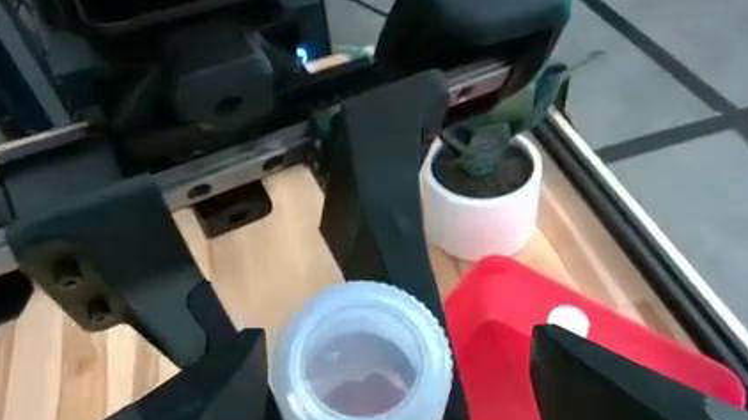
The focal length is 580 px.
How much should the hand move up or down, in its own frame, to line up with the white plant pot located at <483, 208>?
You'd move 6.6 cm down.
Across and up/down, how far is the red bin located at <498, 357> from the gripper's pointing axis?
The gripper should go 9.8 cm right and 17.0 cm down.
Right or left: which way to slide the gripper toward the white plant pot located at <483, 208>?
The white plant pot located at <483, 208>? right.
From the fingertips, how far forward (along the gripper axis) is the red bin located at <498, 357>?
Still 29.6 cm.
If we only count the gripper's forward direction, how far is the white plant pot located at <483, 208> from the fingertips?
34.6 cm ahead.
